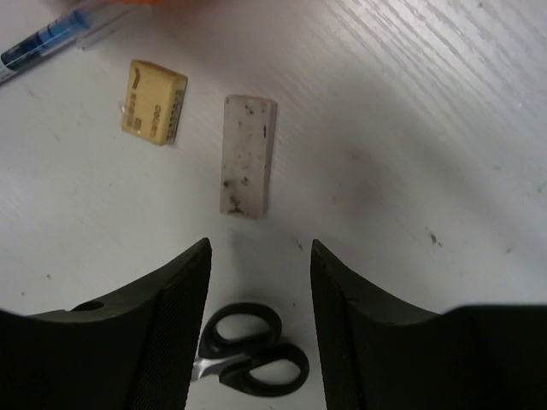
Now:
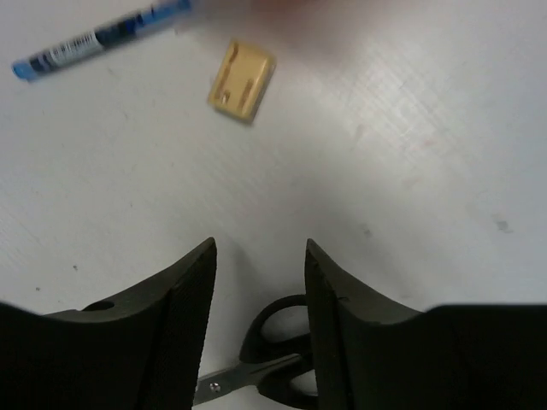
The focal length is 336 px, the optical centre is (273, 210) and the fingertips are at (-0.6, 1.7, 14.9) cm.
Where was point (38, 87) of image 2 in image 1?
out of view
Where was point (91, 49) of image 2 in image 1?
[5, 74]
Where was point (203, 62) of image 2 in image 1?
[116, 81]
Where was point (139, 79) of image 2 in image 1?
[60, 102]
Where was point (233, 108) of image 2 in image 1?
[147, 135]
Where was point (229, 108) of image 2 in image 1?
[143, 134]
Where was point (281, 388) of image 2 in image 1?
[239, 379]
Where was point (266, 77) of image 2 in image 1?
[176, 99]
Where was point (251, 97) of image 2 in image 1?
[162, 123]
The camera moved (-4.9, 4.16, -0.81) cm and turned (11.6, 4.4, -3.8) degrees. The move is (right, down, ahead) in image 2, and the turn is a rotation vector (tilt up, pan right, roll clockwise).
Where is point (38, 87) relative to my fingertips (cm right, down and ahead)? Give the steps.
Match in image 1: out of view, so can't triangulate
Depth ≈ 19.4 cm
Right of the camera ≈ -13.8 cm
Down from the camera ≈ -7.2 cm
Offset = (right, down, depth) - fingertips = (-13.8, -7.2, 19.4) - (-0.6, 1.7, 14.9) = (-13.2, -8.9, 4.5) cm
Between the fingers? no
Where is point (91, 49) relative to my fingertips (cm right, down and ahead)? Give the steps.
Match in image 1: (5, 74)
Lens distortion: small
Corrected for the turn = (5, 74) rotated by (-11.6, -4.4, 3.8) degrees = (-13, 124)
Parallax in x = -13 - 91 = -104 px
Pixels from centre = -13 - 273 = -286 px
Depth = (focal length × move right - pixels from centre × move ahead) / parallax = (336 × (-4.9) - (-286) × (-0.81)) / (-104) = (-1646.4 - 231.66) / (-104) = -1878.06 / (-104) = 18.1 cm
Right of the camera ≈ -10.0 cm
Down from the camera ≈ -8.8 cm
Offset = (right, down, depth) - fingertips = (-10.0, -8.8, 18.1) - (-0.6, 1.7, 14.9) = (-9.4, -10.5, 3.2) cm
Between the fingers? no
